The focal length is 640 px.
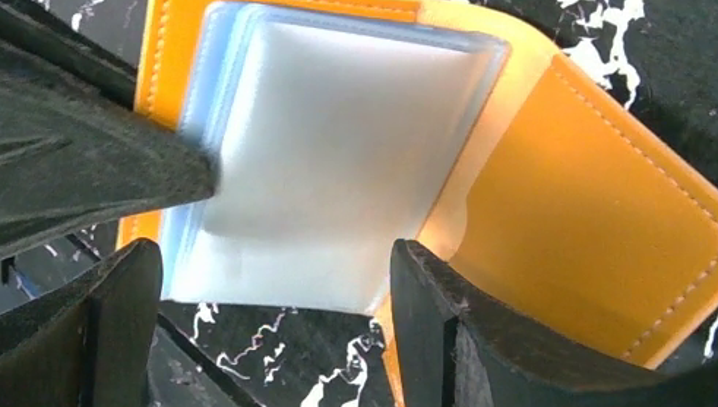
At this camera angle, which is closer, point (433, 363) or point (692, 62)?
point (433, 363)

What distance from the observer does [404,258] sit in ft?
0.438

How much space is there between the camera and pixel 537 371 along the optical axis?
0.072 metres

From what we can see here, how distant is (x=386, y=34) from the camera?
133 mm

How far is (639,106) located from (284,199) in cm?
8.7

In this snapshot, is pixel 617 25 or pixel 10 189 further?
pixel 617 25

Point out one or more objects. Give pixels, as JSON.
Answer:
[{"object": "clear sleeves", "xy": [342, 157]}]

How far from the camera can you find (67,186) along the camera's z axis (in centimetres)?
13.3

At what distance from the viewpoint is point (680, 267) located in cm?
12.3

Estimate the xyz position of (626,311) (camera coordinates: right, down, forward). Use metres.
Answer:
(0.053, 0.021, 0.132)

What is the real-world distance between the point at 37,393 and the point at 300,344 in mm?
176

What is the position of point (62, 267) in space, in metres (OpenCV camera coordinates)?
(-0.171, 0.037, 0.353)

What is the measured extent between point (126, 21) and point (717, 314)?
0.223 meters

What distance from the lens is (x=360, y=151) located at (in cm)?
15.1

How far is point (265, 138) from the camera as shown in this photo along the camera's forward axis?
0.143m

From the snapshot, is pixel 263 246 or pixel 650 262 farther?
pixel 263 246

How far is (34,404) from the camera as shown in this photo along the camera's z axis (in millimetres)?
78

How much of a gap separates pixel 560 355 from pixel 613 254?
0.192 ft
